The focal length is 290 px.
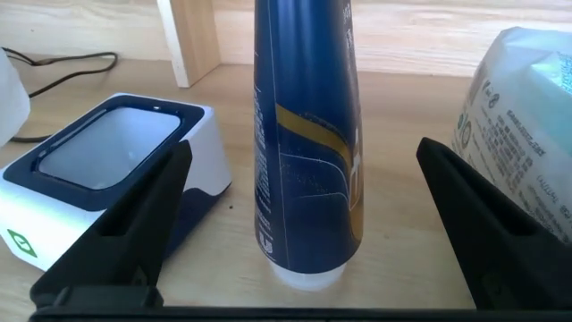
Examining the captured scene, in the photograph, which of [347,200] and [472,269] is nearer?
[472,269]

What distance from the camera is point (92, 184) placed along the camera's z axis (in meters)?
0.15

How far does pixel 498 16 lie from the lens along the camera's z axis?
0.32 metres

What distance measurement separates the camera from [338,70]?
0.08 metres

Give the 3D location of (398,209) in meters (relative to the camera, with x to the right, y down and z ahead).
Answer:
(0.077, 0.034, 0.200)

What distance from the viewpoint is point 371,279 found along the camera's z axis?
16.0 cm

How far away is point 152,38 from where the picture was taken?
1.478ft

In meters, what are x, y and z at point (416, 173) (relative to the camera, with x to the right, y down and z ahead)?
(0.103, 0.011, 0.230)

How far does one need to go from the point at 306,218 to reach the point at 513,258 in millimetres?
61

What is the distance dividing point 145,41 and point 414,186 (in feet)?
1.47

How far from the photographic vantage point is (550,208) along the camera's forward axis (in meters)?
0.09

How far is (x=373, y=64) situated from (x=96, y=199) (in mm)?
349

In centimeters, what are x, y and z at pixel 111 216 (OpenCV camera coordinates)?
(-4.7, 1.5, 7.8)

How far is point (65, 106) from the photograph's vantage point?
14.30 inches

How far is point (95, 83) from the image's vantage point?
419 millimetres

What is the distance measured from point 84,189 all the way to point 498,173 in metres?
0.19

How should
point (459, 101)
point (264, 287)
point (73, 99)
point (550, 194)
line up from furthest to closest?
point (73, 99) → point (459, 101) → point (264, 287) → point (550, 194)

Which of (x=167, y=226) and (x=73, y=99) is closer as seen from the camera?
(x=167, y=226)

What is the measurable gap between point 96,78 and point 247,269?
1.383 ft

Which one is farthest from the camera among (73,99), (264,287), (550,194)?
(73,99)

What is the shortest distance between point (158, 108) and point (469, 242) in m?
0.18

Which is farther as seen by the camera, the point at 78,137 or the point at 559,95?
the point at 78,137

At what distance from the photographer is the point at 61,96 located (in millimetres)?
391
